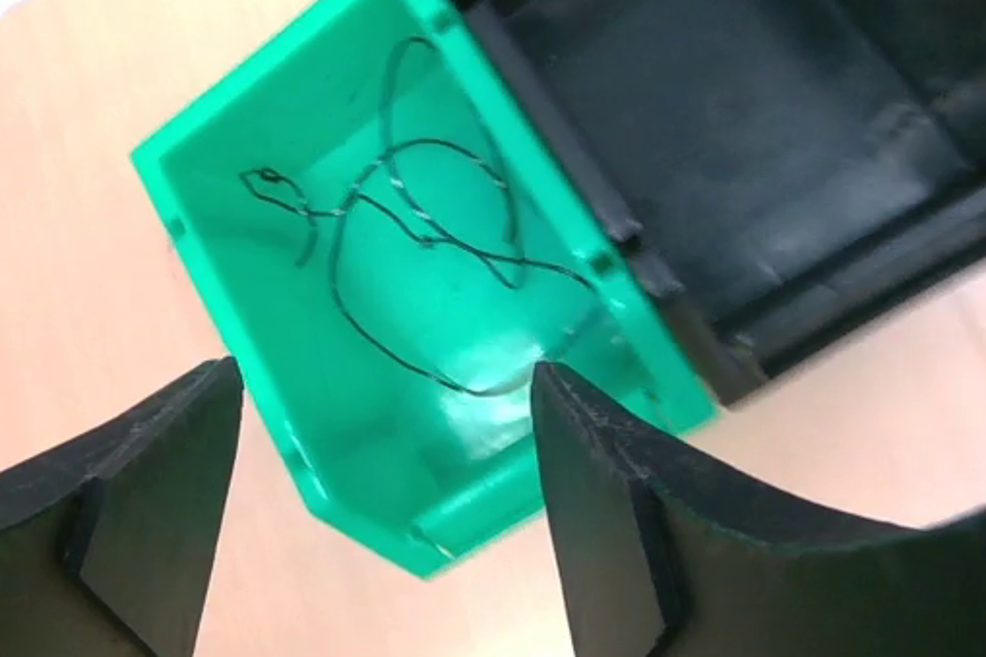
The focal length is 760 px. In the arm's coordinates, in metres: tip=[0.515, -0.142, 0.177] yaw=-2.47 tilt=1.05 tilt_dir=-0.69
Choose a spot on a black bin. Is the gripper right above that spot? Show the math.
Black bin: at (754, 20)
Going straight down, the gripper lands at: (535, 377)
Gap right in the picture ≈ 0.086 m
Gap up in the picture ≈ 0.126 m
Picture right, in the arm's axes = (cos(yaw), sin(yaw)) = (cos(-2.47), sin(-2.47)) = (-0.783, -0.622)
Picture up, in the arm's axes = (-sin(yaw), cos(yaw)) = (0.622, -0.783)
Move = gap right · picture right + gap up · picture up = 0.086 · (-0.783, -0.622) + 0.126 · (0.622, -0.783) = (0.011, -0.152) m
New position = tip + move = (0.515, -0.142) + (0.011, -0.152) = (0.526, -0.294) m
Length of the move = √(0.011² + (-0.152)²) = 0.152 m
Lined up (within 0.02 m)? 0.152 ≥ 0.02, so no
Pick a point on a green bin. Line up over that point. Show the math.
Green bin: at (384, 344)
Going straight down, the gripper lands at: (535, 377)
Gap right in the picture ≈ -0.061 m
Gap up in the picture ≈ 0.014 m
Picture right, in the arm's axes = (cos(yaw), sin(yaw)) = (cos(-2.47), sin(-2.47)) = (-0.783, -0.622)
Picture up, in the arm's axes = (-sin(yaw), cos(yaw)) = (0.622, -0.783)
Move = gap right · picture right + gap up · picture up = -0.061 · (-0.783, -0.622) + 0.014 · (0.622, -0.783) = (0.056, 0.027) m
New position = tip + move = (0.515, -0.142) + (0.056, 0.027) = (0.571, -0.115) m
Length of the move = √(0.056² + 0.027²) = 0.062 m
Lined up before moving (within 0.02 m)? 0.062 ≥ 0.02, so no
